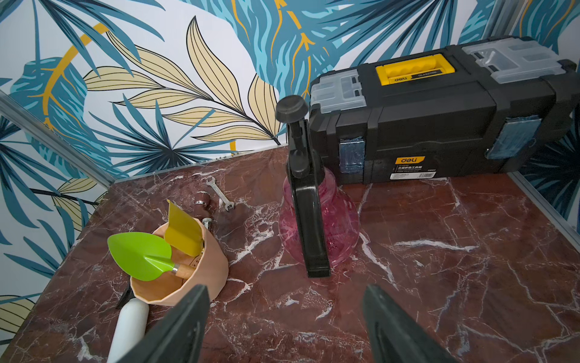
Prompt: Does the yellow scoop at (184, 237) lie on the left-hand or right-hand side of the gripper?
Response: Left.

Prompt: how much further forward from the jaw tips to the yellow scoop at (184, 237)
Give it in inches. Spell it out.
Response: Seven inches.

